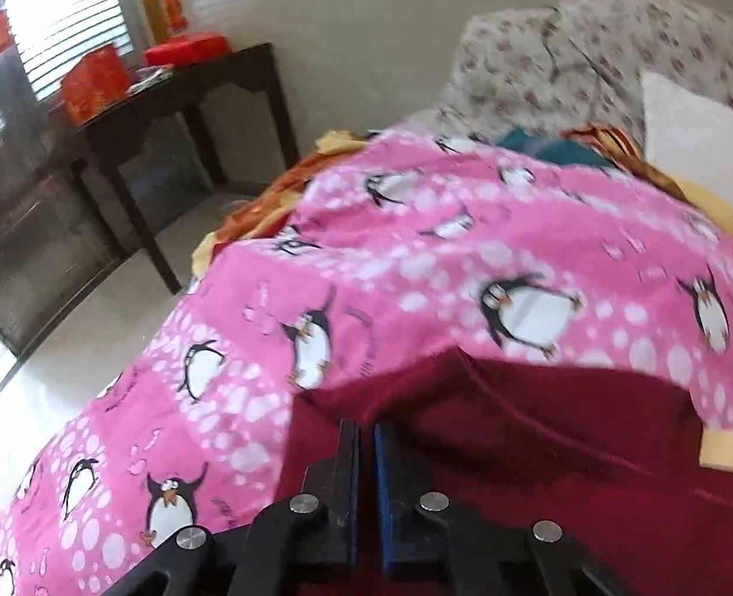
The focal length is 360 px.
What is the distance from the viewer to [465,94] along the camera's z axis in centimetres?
66.5

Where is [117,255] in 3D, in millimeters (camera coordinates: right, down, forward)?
(-1372, -274, 1663)

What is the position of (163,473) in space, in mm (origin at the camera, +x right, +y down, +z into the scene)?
(-117, 98, 167)

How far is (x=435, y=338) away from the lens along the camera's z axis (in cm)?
16.8

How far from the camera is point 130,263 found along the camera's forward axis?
1.682 metres

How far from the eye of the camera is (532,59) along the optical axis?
0.524 meters

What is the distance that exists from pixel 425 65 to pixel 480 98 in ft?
1.504

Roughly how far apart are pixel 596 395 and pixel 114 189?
1326 millimetres

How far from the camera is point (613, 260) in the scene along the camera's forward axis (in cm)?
16.9

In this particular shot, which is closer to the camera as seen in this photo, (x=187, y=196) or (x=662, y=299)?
(x=662, y=299)

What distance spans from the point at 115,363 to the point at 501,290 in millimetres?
1433

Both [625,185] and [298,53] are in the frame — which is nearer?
[625,185]

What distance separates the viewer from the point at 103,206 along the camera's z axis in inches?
59.36

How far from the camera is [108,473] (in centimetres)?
17.9

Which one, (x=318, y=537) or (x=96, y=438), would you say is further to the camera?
(x=96, y=438)

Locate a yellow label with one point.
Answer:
[725, 451]

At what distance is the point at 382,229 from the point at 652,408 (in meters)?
0.252

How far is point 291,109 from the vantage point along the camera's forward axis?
1.442 m
